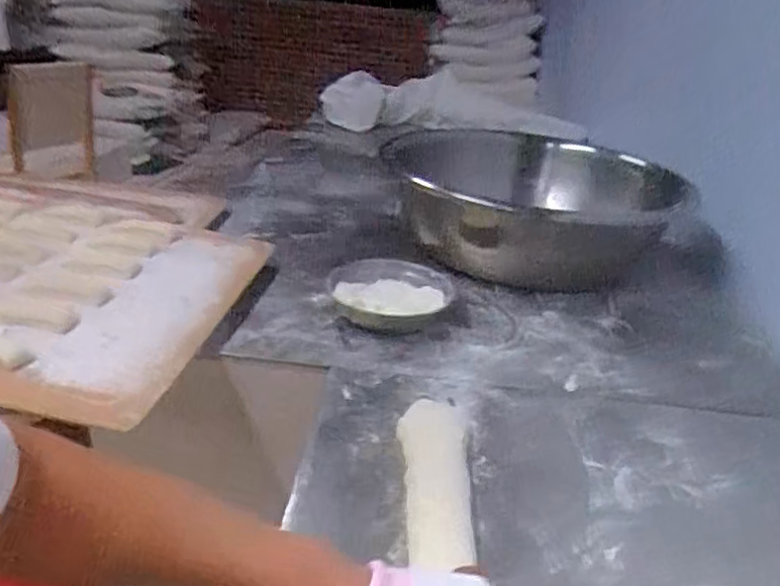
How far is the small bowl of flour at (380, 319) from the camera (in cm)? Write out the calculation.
Edges: (328, 291), (454, 291)
Real size ≈ 22.9 cm
Size in the image = 454 − 328 = 126 px
Focal length ≈ 620 px
Distance = focal length × real size / size in the image = 620 × 22.9 / 126 = 112.7 cm
